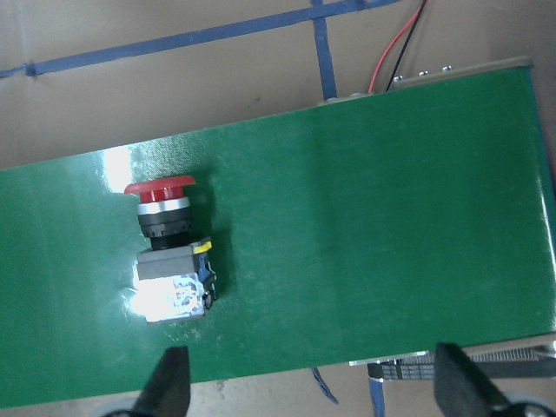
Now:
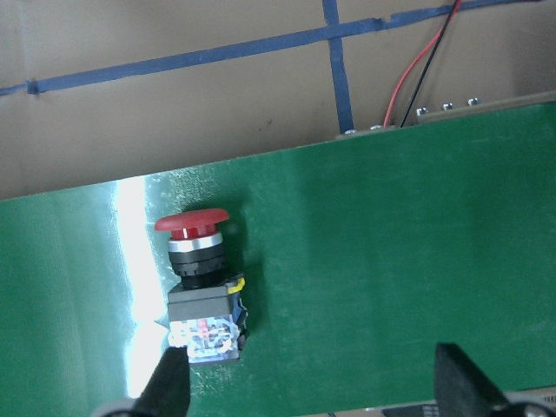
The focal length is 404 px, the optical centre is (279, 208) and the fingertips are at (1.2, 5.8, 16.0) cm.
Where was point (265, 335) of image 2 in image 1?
[233, 298]
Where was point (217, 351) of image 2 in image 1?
[184, 308]
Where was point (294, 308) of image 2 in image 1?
[259, 271]
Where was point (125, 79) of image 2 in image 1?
[119, 60]
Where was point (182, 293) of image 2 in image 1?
[151, 253]
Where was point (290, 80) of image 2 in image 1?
[276, 58]
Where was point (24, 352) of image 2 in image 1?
[6, 320]
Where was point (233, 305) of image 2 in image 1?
[199, 265]
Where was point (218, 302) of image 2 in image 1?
[184, 261]
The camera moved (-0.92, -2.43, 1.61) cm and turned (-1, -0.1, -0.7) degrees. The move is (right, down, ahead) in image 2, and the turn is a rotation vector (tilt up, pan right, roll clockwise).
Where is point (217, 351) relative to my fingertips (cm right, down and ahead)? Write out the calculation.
Same point in image 1: (184, 308)
Lens distortion: small
Corrected for the turn = (184, 308) rotated by (1, 0.1, 0.7) degrees = (184, 299)
Parallax in y = 299 - 351 = -52 px
Pixels from centre = 299 - 208 = 91 px
Depth = (focal length × move down - pixels from centre × move ahead) / parallax = (404 × (-2.43) - 91 × 1.61) / (-52) = (-981.72 - 146.51) / (-52) = -1128.23 / (-52) = 21.7 cm
Right of the camera = (x - centre x) × depth / focal length = (217 - 279) × 21.7 / 404 = -3.3 cm
Down from the camera = (y - centre y) × depth / focal length = (351 - 208) × 21.7 / 404 = 7.7 cm
From the fingertips = (right, down, depth) - fingertips = (-3.3, 7.7, 21.7) - (1.2, 5.8, 16.0) = (-4.5, 1.9, 5.7) cm
Would closing now pinch that exact spot? no
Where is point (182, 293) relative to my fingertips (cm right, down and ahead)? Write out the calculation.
Same point in image 1: (151, 253)
Lens distortion: small
Corrected for the turn = (151, 253) rotated by (1, 0.1, 0.7) degrees = (152, 244)
Parallax in y = 244 - 293 = -49 px
Pixels from centre = 244 - 208 = 36 px
Depth = (focal length × move down - pixels from centre × move ahead) / parallax = (404 × (-2.43) - 36 × 1.61) / (-49) = (-981.72 - 57.96) / (-49) = -1039.68 / (-49) = 21.2 cm
Right of the camera = (x - centre x) × depth / focal length = (182 - 279) × 21.2 / 404 = -5.1 cm
Down from the camera = (y - centre y) × depth / focal length = (293 - 208) × 21.2 / 404 = 4.5 cm
From the fingertips = (right, down, depth) - fingertips = (-5.1, 4.5, 21.2) - (1.2, 5.8, 16.0) = (-6.3, -1.3, 5.2) cm
Would closing now pinch that exact spot? no
